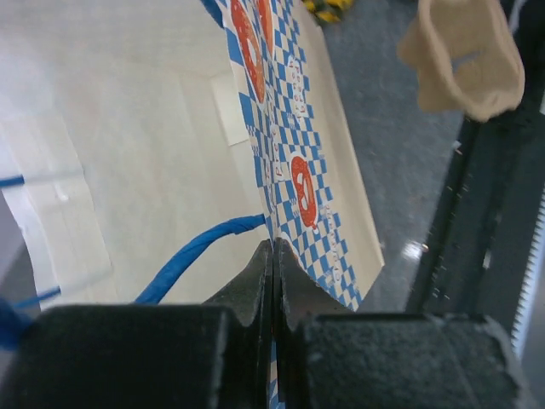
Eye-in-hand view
Query: Note to self: check how much farther the spot at (x=530, y=43) is from the camera than the spot at (x=183, y=309). In mm, please.
Result: 435 millimeters
Query: Note to self: check how much farther the spot at (x=290, y=93) is from the camera than the spot at (x=257, y=256). In mm, please.
Result: 120 millimeters
Query: Note to self: check how much farther the spot at (x=484, y=199) is from the camera than the spot at (x=525, y=363). In mm, please.
Result: 74 millimeters
Query: quick q: the spot at (x=381, y=210) under 400 millimeters from the cam?
Result: no
Query: Find the distance between the spot at (x=484, y=199) and the spot at (x=381, y=210). In mm, please.
Result: 157 millimeters
Query: How far is it from the spot at (x=257, y=256) over to the spot at (x=525, y=363)? In mm, please.
Result: 500 millimeters
